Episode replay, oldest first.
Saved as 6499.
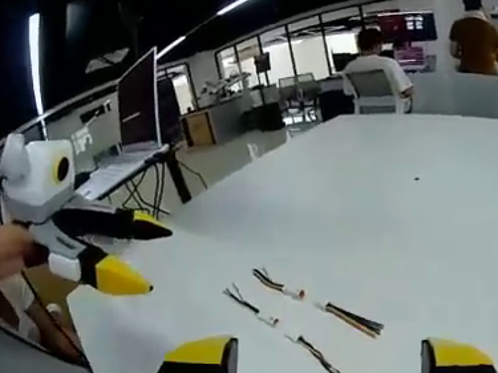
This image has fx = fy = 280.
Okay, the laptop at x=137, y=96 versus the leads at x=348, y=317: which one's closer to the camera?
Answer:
the leads
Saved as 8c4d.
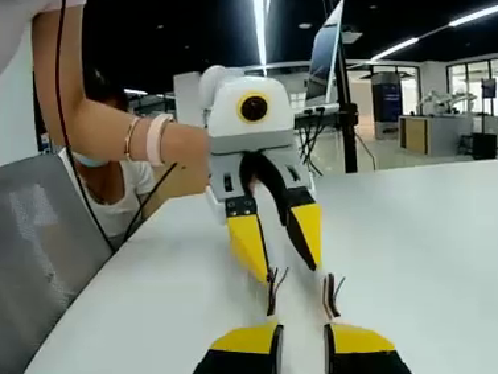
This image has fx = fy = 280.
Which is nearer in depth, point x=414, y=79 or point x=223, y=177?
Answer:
point x=223, y=177
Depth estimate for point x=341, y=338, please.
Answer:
roughly 8.7 cm
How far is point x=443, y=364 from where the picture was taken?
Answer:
roughly 11.1 cm
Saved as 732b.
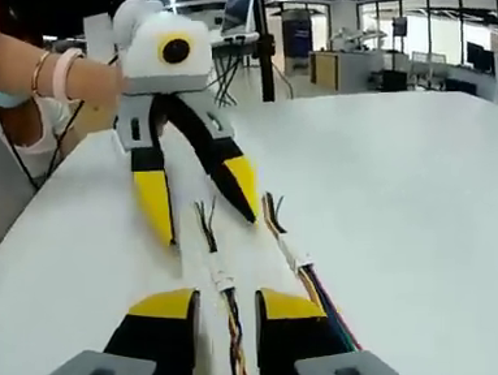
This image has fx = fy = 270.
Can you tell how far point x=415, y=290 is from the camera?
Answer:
roughly 13.8 cm
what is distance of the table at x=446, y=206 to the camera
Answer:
roughly 20.7 cm
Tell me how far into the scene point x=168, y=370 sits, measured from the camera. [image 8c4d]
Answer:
roughly 15.4 cm
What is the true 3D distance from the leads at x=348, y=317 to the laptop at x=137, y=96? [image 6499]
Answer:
roughly 72.0 cm
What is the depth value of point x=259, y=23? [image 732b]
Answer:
roughly 62.6 cm
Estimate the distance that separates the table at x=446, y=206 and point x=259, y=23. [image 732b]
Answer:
roughly 62.8 cm
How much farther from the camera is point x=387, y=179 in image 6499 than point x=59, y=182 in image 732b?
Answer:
20.9 cm
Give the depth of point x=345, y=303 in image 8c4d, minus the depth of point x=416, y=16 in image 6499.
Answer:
-236.0 cm
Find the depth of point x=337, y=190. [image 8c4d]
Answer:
roughly 49.5 cm
